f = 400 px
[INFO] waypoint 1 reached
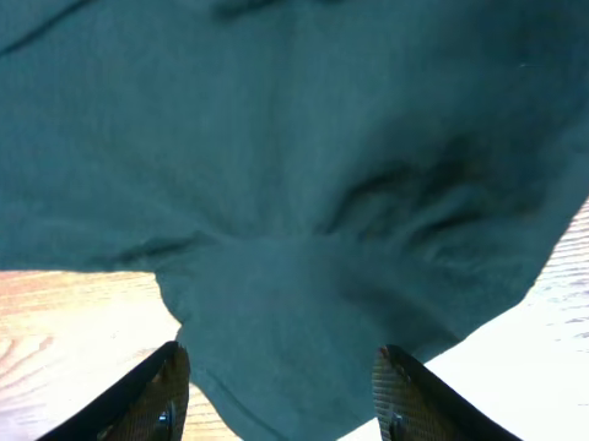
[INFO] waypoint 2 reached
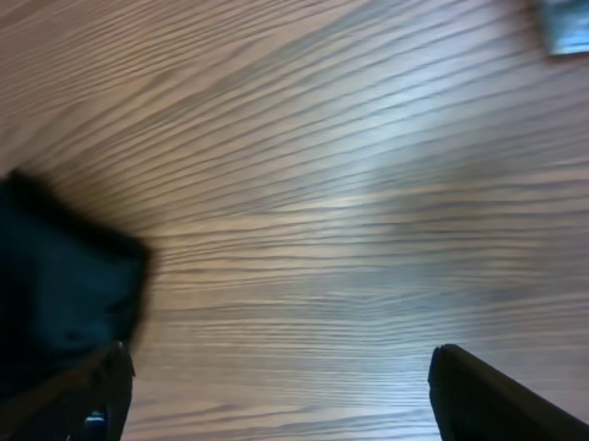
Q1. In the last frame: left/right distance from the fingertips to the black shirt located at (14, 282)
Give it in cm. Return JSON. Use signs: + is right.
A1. {"right_cm": -22.6}

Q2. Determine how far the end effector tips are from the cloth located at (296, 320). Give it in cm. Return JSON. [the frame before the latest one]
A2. {"value_cm": 13.4}

